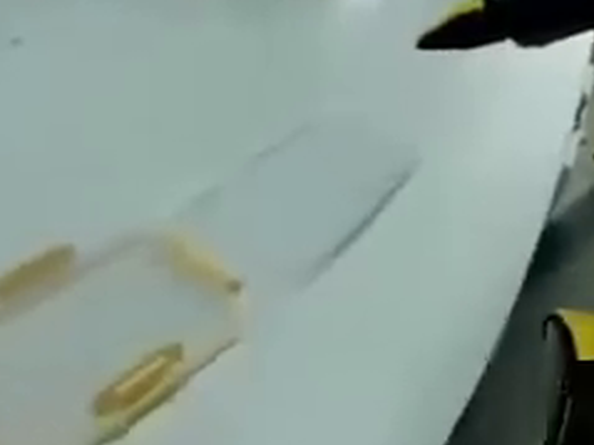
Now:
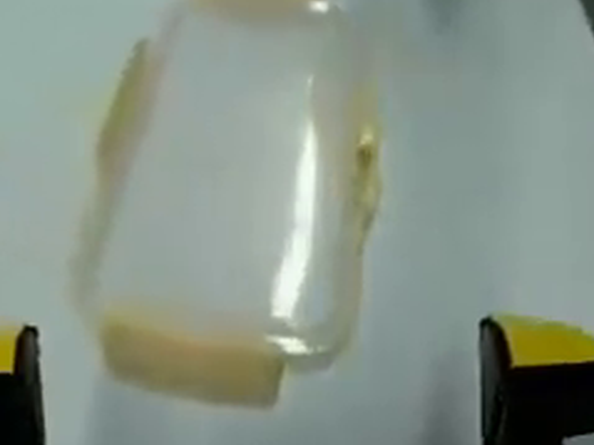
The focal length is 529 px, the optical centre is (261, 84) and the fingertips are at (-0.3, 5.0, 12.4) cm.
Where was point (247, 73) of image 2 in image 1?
[136, 310]
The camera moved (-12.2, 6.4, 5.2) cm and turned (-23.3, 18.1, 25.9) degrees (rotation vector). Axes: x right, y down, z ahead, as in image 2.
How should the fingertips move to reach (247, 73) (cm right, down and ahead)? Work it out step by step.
Same point in image 1: (136, 310)
Lens distortion: significant, but it mostly cancels in the depth
Corrected for the turn = (136, 310) rotated by (23.3, -18.1, -25.9) degrees = (37, 166)
Disparity in x = 37 - 247 = -210 px
Pixels from centre = 37 - 261 = -224 px
Depth = (focal length * move right - pixels from centre * move ahead) / disparity = (529 * (-12.2) - (-224) * 5.2) / (-210) = (-6453.8 - (-1164.8)) / (-210) = -5289 / (-210) = 25.2 cm
Right of the camera = (x - centre x) * depth / focal length = (247 - 261) * 25.2 / 529 = -0.7 cm
Down from the camera = (y - centre y) * depth / focal length = (73 - 84) * 25.2 / 529 = -0.5 cm
Offset = (right, down, depth) - fingertips = (-0.7, -0.5, 25.2) - (-0.3, 5.0, 12.4) = (-0.4, -5.5, 12.8) cm
Between the fingers? no
